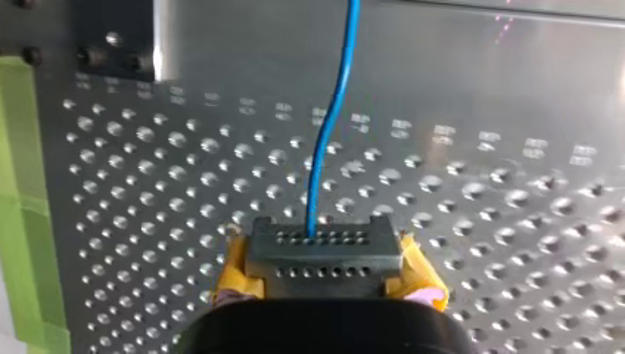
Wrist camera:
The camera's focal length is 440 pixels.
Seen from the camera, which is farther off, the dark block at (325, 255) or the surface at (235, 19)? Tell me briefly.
The surface at (235, 19), I'd say.

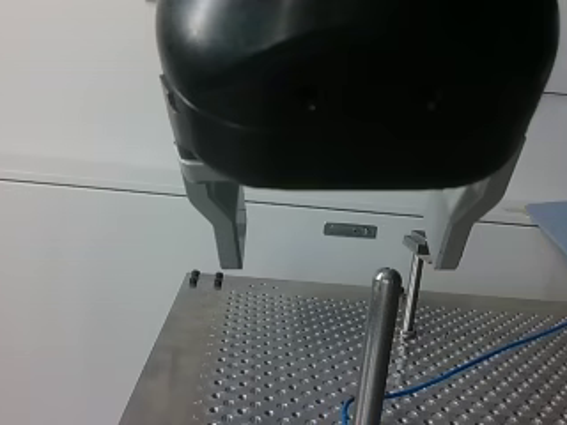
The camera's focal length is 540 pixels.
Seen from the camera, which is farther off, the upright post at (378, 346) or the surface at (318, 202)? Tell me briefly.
The surface at (318, 202), I'd say.

